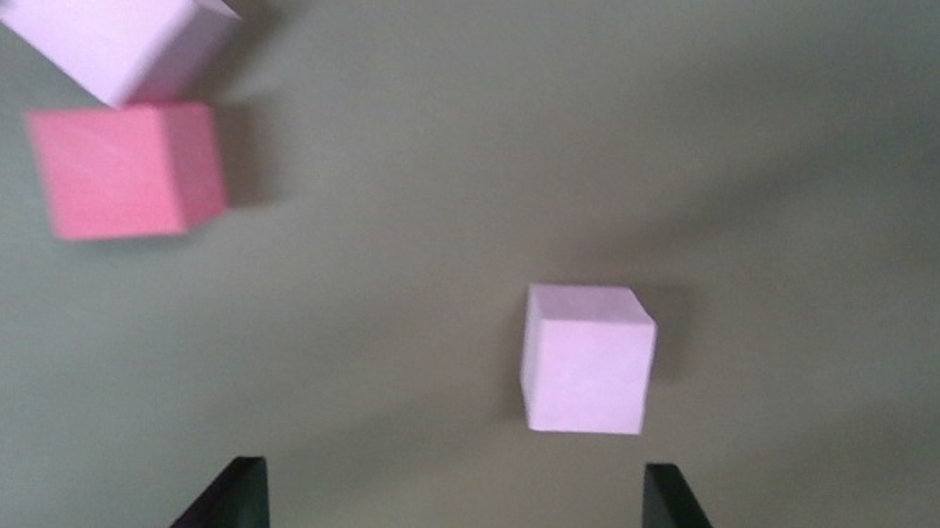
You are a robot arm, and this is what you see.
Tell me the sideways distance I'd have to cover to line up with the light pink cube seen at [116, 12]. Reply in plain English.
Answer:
15.7 centimetres left or so.
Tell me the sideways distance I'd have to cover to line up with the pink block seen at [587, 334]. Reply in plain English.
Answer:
5.6 centimetres right or so.
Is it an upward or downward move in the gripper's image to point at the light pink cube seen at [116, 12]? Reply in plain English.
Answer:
Up, toward the light pink cube seen at [116, 12].
